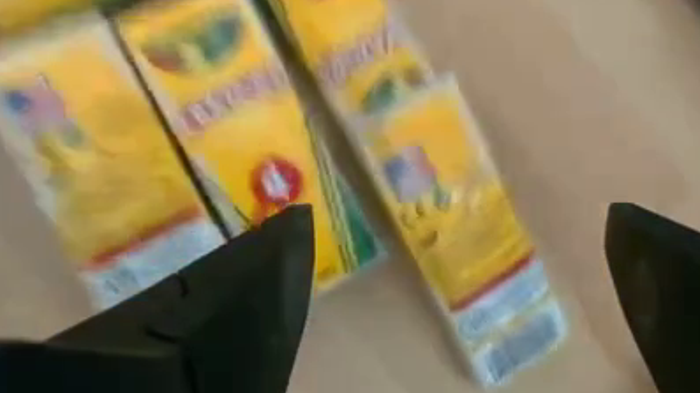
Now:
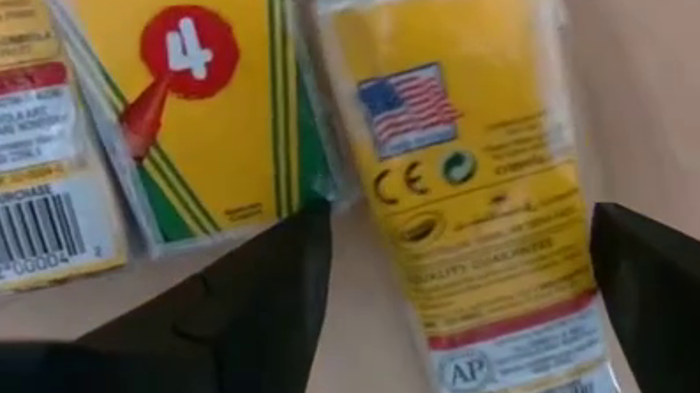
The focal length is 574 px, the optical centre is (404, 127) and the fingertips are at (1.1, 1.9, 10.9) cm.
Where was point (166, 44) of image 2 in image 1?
[263, 182]
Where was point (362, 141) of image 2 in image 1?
[392, 202]
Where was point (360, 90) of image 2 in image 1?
[385, 173]
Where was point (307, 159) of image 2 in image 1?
[358, 238]
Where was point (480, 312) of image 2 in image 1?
[476, 280]
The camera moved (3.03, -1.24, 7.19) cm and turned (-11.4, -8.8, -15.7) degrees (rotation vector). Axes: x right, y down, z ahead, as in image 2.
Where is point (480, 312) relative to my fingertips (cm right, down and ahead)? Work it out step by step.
Match in image 1: (476, 280)
Lens distortion: small
With the camera's turn undone = (476, 280) rotated by (11.4, 8.8, 15.7) degrees = (534, 191)
Shift in y = 191 − 312 = -121 px
Pixels from centre = 191 − 127 = 64 px
Depth = (focal length × move down − pixels from centre × move ahead) / shift = (574 × (-1.24) − 64 × 7.19) / (-121) = (-711.76 − 460.16) / (-121) = -1171.92 / (-121) = 9.7 cm
Right of the camera = (x − centre x) × depth / focal length = (480 − 404) × 9.7 / 574 = 1.3 cm
Down from the camera = (y − centre y) × depth / focal length = (312 − 127) × 9.7 / 574 = 3.1 cm
From the fingertips = (right, down, depth) − fingertips = (1.3, 3.1, 9.7) − (1.1, 1.9, 10.9) = (0.2, 1.2, -1.2) cm
Between the fingers? yes
